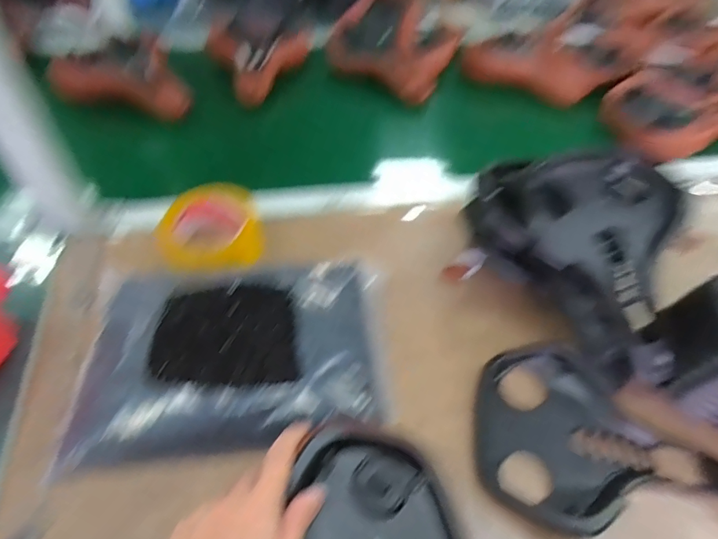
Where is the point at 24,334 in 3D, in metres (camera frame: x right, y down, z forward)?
(-0.330, 0.064, 0.444)

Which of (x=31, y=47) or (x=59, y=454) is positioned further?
(x=31, y=47)

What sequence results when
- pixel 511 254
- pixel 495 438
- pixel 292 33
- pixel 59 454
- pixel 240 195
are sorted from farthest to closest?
1. pixel 292 33
2. pixel 240 195
3. pixel 511 254
4. pixel 495 438
5. pixel 59 454

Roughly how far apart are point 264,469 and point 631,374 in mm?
363

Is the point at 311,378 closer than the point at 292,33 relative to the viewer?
Yes

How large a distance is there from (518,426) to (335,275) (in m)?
0.244

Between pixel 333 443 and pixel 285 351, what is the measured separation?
0.366 ft

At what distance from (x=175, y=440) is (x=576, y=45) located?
97.5cm

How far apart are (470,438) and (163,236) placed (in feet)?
1.317

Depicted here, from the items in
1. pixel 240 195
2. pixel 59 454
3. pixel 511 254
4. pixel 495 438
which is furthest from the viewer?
pixel 240 195

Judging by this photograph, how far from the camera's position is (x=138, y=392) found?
1.325 feet

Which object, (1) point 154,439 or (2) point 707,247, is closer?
(1) point 154,439

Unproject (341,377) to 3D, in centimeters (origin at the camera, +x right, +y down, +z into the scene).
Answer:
(-1.6, 10.2, 42.8)

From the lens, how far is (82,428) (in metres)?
0.392

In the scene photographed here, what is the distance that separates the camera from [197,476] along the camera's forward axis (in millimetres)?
383

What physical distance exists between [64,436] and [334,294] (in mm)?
275

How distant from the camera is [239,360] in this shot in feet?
1.399

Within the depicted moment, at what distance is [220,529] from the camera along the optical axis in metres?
0.298

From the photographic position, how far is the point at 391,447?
364mm

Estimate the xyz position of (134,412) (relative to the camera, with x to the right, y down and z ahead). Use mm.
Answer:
(-198, 126, 396)

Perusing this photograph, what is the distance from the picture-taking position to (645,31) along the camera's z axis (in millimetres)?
970

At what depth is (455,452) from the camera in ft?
1.384

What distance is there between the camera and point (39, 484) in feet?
1.214
